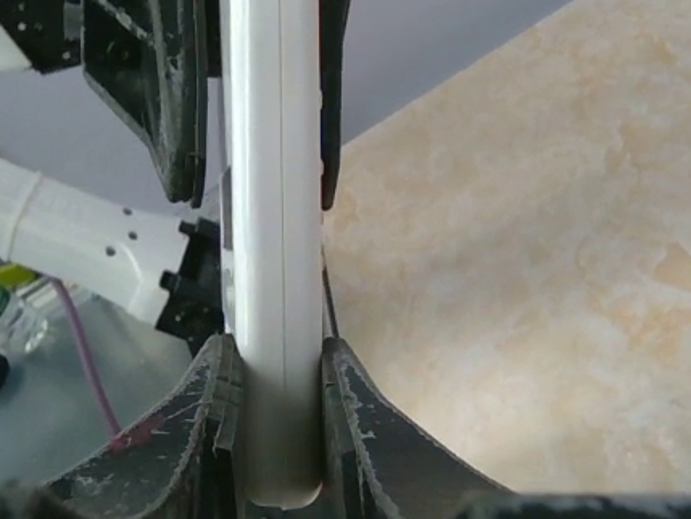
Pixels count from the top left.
The direct distance between the surface at 624,0 and the surface at 292,78 works out to 0.59 m.
The estimated depth of the surface at 292,78 from the camera is 0.12 m.
The surface at 311,269 has a depth from the camera of 0.13 m.
